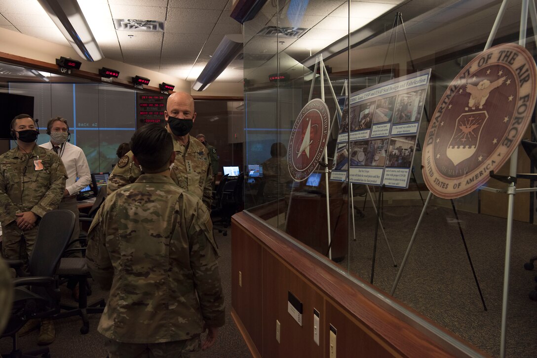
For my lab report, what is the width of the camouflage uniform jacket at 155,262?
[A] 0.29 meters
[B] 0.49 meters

B

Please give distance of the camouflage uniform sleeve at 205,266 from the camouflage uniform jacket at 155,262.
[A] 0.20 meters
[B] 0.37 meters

A

